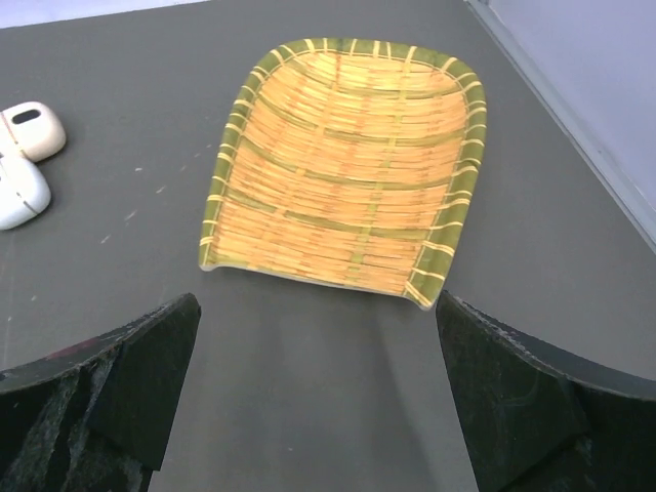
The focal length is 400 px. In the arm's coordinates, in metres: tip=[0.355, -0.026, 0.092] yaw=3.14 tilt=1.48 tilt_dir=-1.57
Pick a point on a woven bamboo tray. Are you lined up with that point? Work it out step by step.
Woven bamboo tray: at (349, 174)
Where the gripper would land if lowered vertically: (325, 370)
Gap right in the picture ≈ 0.017 m
Gap up in the picture ≈ 0.129 m
Picture right, in the arm's axes = (cos(yaw), sin(yaw)) = (cos(3.14), sin(3.14)) = (-1.000, 0.002)
Picture up, in the arm's axes = (-sin(yaw), cos(yaw)) = (-0.002, -1.000)
Move = gap right · picture right + gap up · picture up = 0.017 · (-1.000, 0.002) + 0.129 · (-0.002, -1.000) = (-0.017, -0.129) m
Goal = tip + move = (0.355, -0.026) + (-0.017, -0.129) = (0.338, -0.155) m
Distance to move = √((-0.017)² + (-0.129)²) = 0.130 m
Lined up (within 0.02 m)? 0.130 ≥ 0.02, so no
